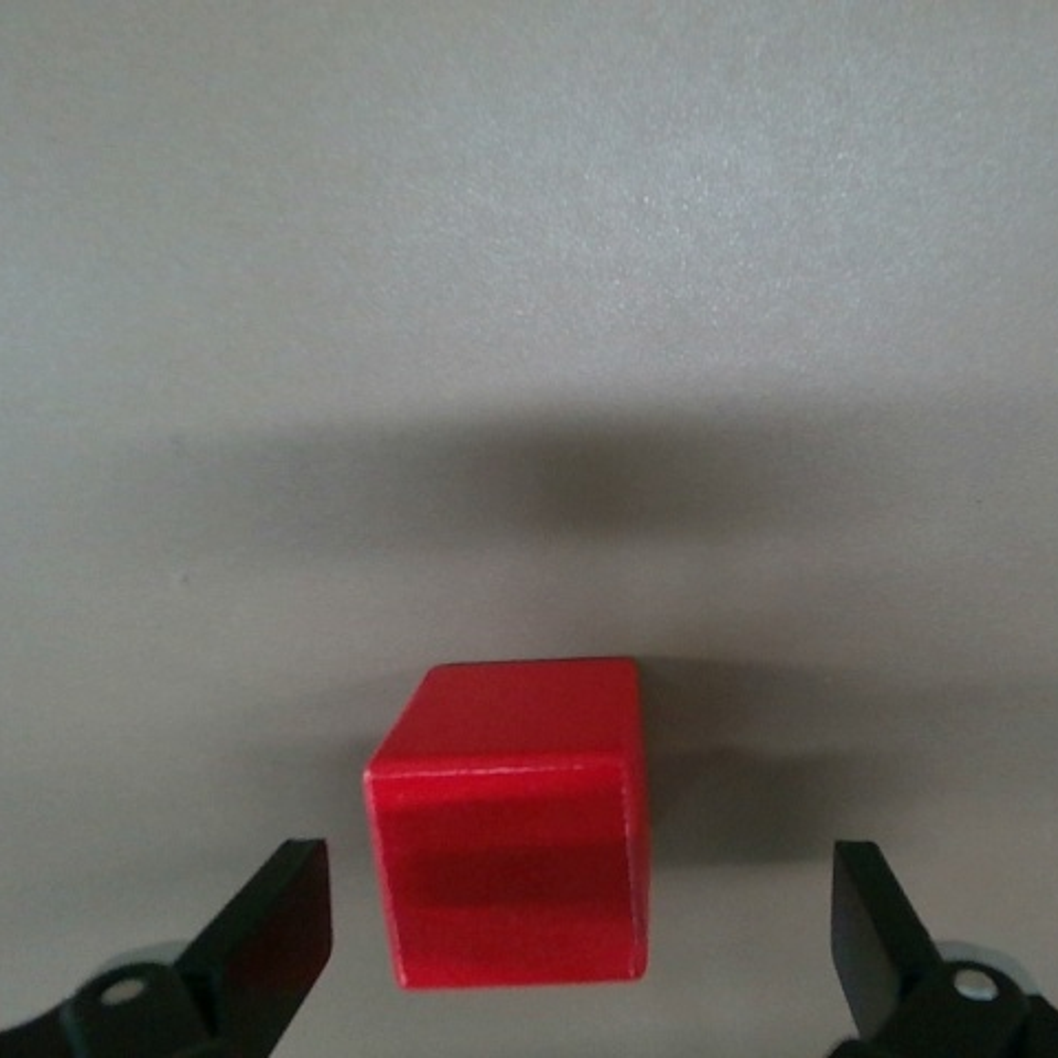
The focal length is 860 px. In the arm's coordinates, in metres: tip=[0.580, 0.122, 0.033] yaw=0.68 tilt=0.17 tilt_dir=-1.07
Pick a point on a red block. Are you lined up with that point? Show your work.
Red block: pixel (510, 821)
Going straight down, the gripper lands at: (583, 861)
Offset right in the picture ≈ -0.012 m
Offset up in the picture ≈ 0.016 m
Picture right, in the arm's axes = (cos(yaw), sin(yaw)) = (cos(0.68), sin(0.68)) = (0.778, 0.629)
Picture up, in the arm's axes = (-sin(yaw), cos(yaw)) = (-0.629, 0.778)
Move = offset right × picture right + offset up × picture up = -0.012 × (0.778, 0.629) + 0.016 × (-0.629, 0.778) = (-0.019, 0.005) m
Target = tip + move = (0.580, 0.122) + (-0.019, 0.005) = (0.561, 0.127) m
Distance to move = √((-0.019)² + 0.005²) = 0.01965 m
Lined up (within 0.02 m)? 0.01965 < 0.02, so yes
